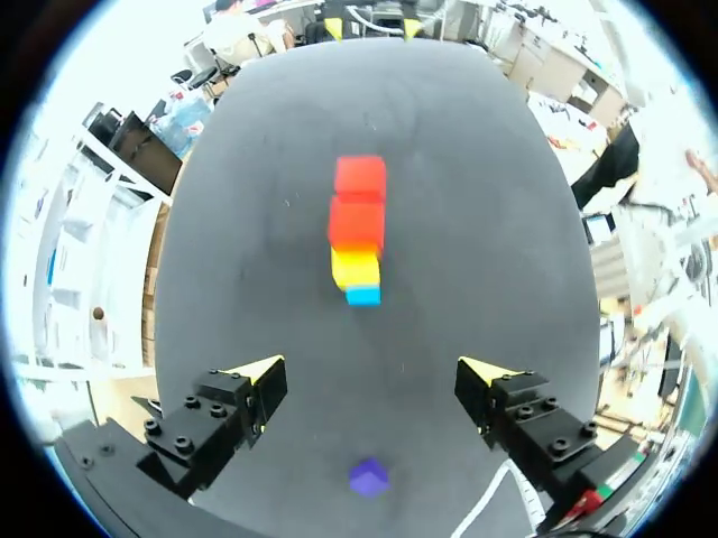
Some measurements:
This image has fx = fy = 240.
Q: Between the spot at pixel (412,359) and the spot at pixel (274,175), how far is it, in centimeters? Leave out the unit.
A: 29.3
Q: does the spot at pixel (343,242) sit closer to the lens than the spot at pixel (527,358) does
True or false?
A: True.
Q: Between the spot at pixel (412,359) and the spot at pixel (274,175), which is at greater depth?
A: spot at pixel (274,175)
